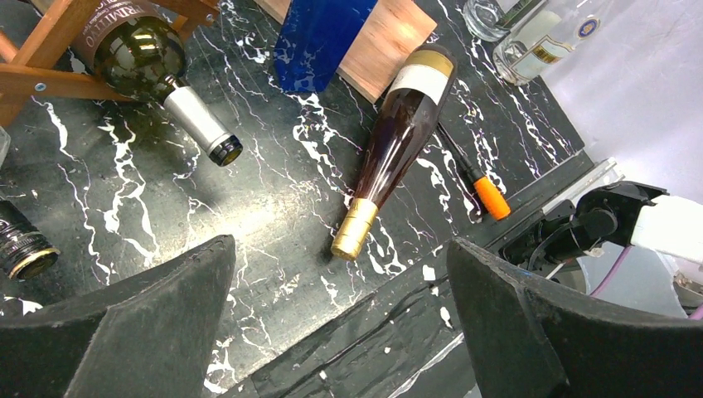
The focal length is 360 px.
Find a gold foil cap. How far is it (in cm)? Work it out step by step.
Position in the image: (355, 228)
Edges: (341, 257), (368, 199)
Size in the image = √((368 - 341)² + (257 - 199)²) = 64 px
Physical size ≈ 6.7 cm
Depth = focal length · physical size / size in the image = 360 · 6.7 / 64 = 37.7 cm
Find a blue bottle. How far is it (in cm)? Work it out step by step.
Position in the image: (323, 22)
Edges: (285, 19), (345, 53)
Size in the image = √((345 - 285)² + (53 - 19)²) = 69 px
Physical size ≈ 7.2 cm
Depth = focal length · physical size / size in the image = 360 · 7.2 / 69 = 37.6 cm
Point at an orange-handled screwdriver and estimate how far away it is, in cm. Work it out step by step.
Position in the image: (494, 202)
Edges: (447, 131), (504, 217)
Size in the image = √((504 - 447)² + (217 - 131)²) = 103 px
Physical size ≈ 15.1 cm
Depth = focal length · physical size / size in the image = 360 · 15.1 / 103 = 52.8 cm
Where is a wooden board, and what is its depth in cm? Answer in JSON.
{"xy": [399, 26], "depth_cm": 55.3}
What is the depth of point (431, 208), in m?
0.480
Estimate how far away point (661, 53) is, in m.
0.569
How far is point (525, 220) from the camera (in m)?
0.549
